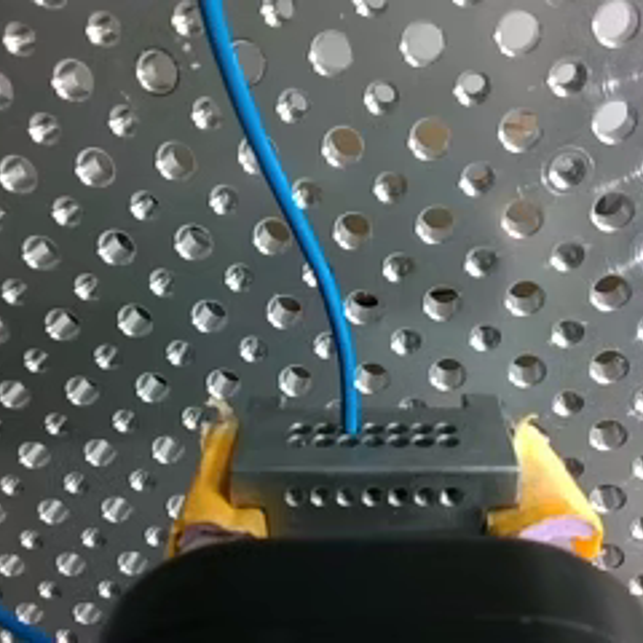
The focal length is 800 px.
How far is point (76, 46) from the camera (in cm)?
18.2
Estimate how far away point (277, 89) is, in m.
0.181
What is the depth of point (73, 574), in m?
0.253
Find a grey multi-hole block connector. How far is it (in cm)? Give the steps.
Pixel: (408, 478)
Edges: (231, 469), (515, 466)
Span in the image = sqrt((515 - 231)**2 + (469 - 466)**2) = 284 px
Actual span ~ 4.1 cm
Distance = focal length * actual span / span in the image = 800 * 4.1 / 284 = 11.5 cm
